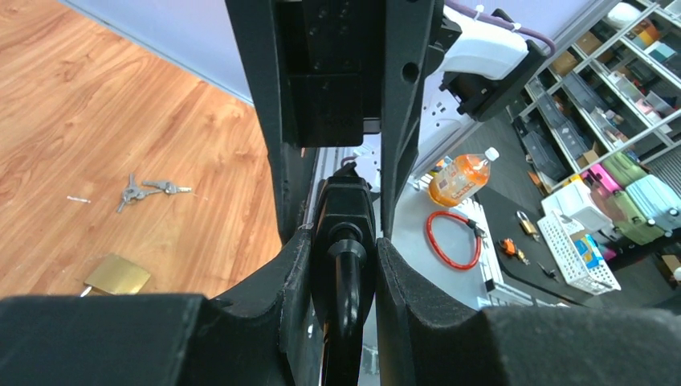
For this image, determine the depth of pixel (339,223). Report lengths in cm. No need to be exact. The depth is 13 centimetres.
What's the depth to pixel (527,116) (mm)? It's 5156 millimetres away.
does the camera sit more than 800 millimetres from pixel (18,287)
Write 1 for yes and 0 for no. 0
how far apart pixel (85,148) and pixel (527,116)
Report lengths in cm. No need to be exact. 569 centimetres
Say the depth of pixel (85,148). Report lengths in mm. Maybe 510 millimetres.
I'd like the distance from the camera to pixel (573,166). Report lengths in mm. Its depth is about 4117 millimetres.
